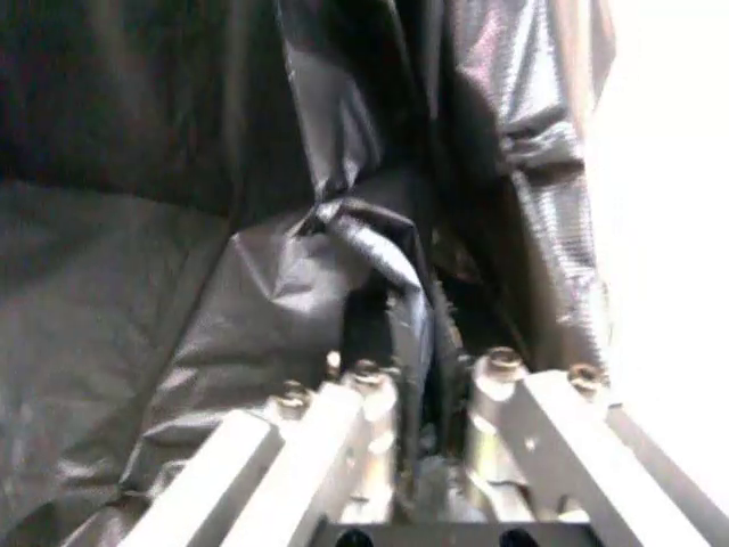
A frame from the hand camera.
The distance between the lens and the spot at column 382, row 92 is 4.8 inches.
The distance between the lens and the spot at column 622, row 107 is 6.6 inches.
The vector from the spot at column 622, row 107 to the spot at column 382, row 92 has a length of 4.8 inches.
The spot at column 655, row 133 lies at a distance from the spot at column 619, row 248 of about 1.7 inches.
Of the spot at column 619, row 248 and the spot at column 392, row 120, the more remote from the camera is the spot at column 619, row 248.
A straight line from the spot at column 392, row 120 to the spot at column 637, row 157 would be 5.0 inches long.
